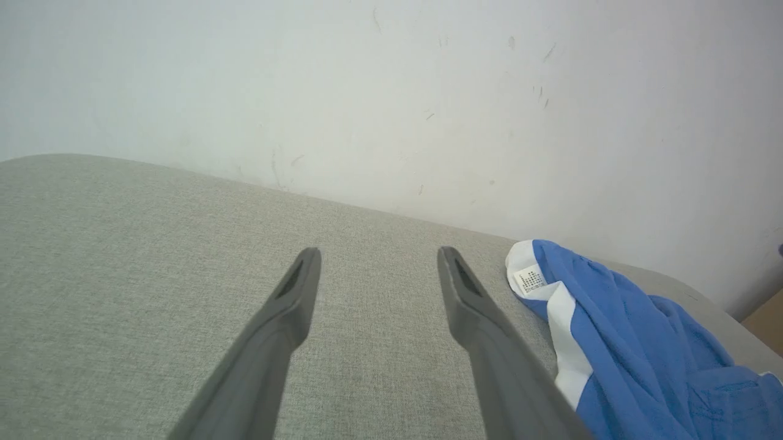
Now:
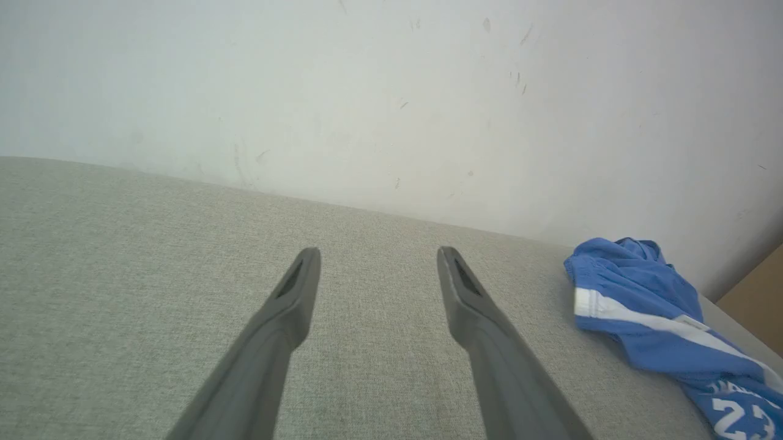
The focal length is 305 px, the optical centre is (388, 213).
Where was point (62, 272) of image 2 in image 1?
[136, 254]
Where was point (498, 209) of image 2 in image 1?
[518, 218]
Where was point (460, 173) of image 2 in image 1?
[482, 182]
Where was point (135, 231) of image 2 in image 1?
[194, 223]
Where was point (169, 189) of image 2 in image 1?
[219, 188]
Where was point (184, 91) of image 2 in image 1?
[230, 99]
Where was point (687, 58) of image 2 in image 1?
[711, 75]
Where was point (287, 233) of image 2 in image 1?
[322, 230]
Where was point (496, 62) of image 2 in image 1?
[519, 76]
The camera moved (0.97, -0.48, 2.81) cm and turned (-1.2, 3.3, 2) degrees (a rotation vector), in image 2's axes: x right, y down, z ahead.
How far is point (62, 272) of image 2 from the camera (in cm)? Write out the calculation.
Match in image 1: (136, 254)
Lens distortion: too large to triangulate
Depth by eye ≈ 19.3 cm
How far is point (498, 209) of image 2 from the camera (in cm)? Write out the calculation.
Match in image 1: (518, 218)
Lens distortion: small
Without the rotation = (518, 218) rotated by (1.2, -3.3, -2) degrees = (498, 207)
Shift in y = 207 − 209 = -2 px, too small to triangulate
Depth by eye ≈ 59.8 cm
